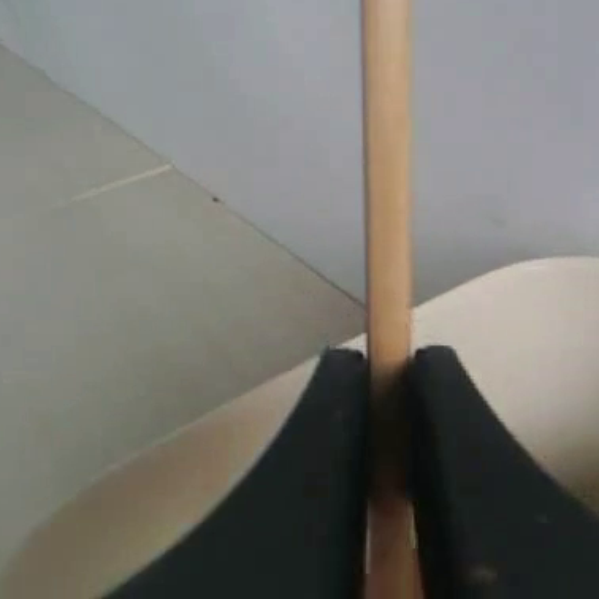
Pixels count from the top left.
What is the current distance between the fingertips and the wooden chopsticks at [385, 76], in cm?
5.1
